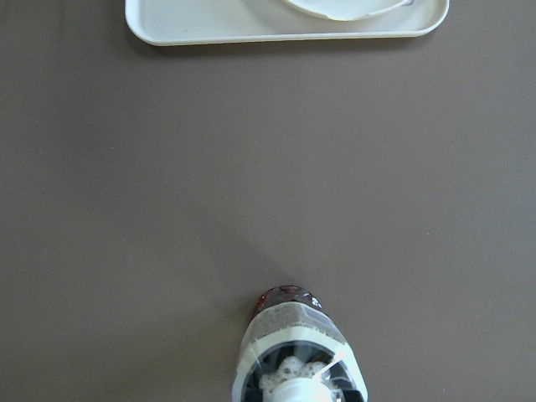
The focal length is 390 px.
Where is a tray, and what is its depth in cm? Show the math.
Pixel: (162, 23)
Endpoints: (127, 23), (440, 23)
Size in the image = 440 − 127 = 313 px
Real size ≈ 29.4 cm
Depth = focal length × real size / size in the image = 390 × 29.4 / 313 = 36.6 cm
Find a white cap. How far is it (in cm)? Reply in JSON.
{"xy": [296, 389], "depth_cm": 15.1}
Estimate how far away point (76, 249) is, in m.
0.356
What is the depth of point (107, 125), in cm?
36.9
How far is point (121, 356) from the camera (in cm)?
34.5
